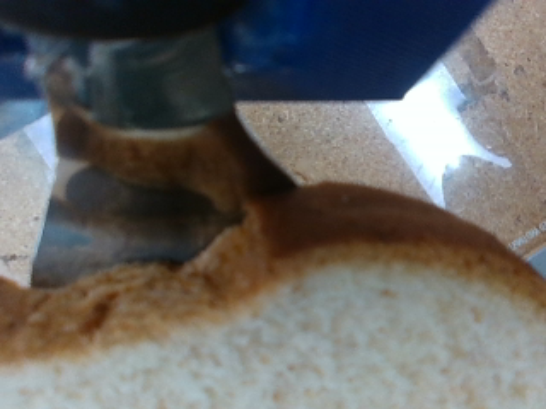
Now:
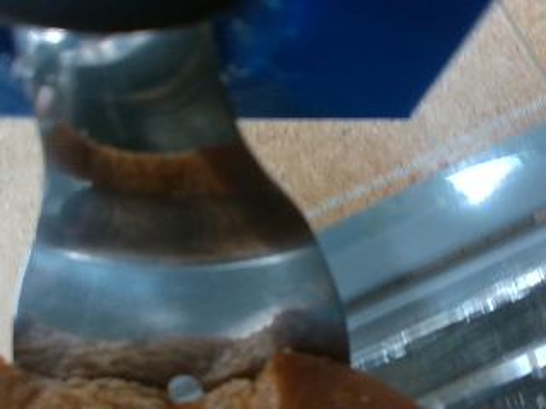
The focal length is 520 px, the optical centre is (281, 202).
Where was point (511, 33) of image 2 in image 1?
out of view
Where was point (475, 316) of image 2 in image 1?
out of view
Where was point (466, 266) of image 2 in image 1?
out of view
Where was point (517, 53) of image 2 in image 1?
out of view
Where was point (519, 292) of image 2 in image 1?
out of view
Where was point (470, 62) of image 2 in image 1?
out of view
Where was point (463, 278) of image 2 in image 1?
out of view
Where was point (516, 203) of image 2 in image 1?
out of view
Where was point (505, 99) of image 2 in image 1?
out of view
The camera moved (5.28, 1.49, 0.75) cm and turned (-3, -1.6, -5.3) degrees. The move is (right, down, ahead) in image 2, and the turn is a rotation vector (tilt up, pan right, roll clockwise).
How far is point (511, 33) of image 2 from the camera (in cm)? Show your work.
In image 1: out of view, so can't triangulate
Depth ≈ 21.8 cm
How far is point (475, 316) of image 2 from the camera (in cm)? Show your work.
In image 1: out of view, so can't triangulate
Depth ≈ 13.1 cm
